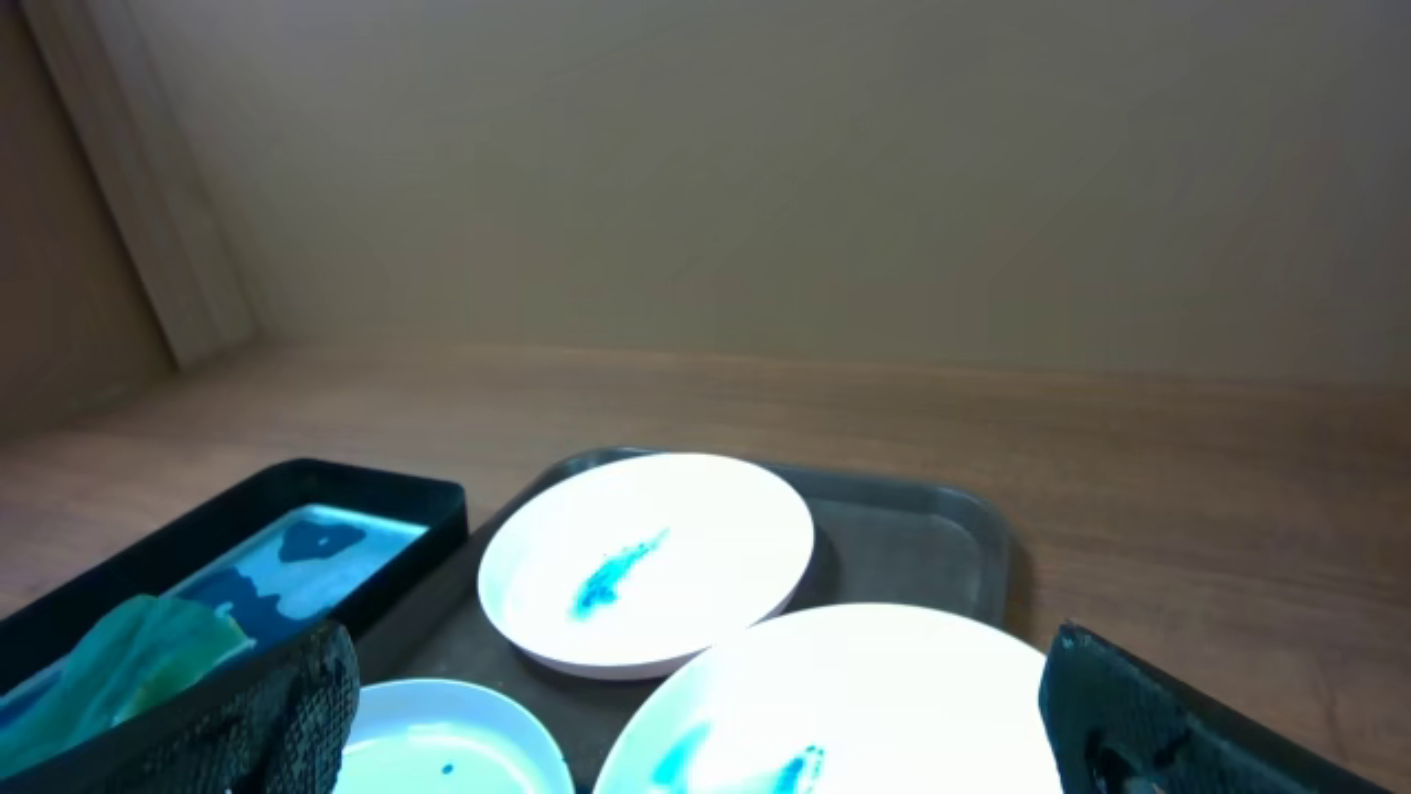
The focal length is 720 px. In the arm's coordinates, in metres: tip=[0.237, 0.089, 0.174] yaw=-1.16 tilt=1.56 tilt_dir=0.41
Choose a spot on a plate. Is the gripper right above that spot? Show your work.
Plate: pixel (649, 559)
Going straight down, the gripper lands: below the picture
Gap right in the picture ≈ -0.053 m
Gap up in the picture ≈ 0.259 m
Picture right, in the arm's axes = (cos(yaw), sin(yaw)) = (cos(-1.16), sin(-1.16)) = (0.399, -0.917)
Picture up, in the arm's axes = (-sin(yaw), cos(yaw)) = (0.917, 0.399)
Move = gap right * picture right + gap up * picture up = -0.053 * (0.399, -0.917) + 0.259 * (0.917, 0.399) = (0.216, 0.152) m
New position = tip + move = (0.237, 0.089) + (0.216, 0.152) = (0.453, 0.241) m
Length of the move = sqrt(0.216^2 + 0.152^2) = 0.264 m
Lined up (within 0.02 m)? 0.264 >= 0.02, so no
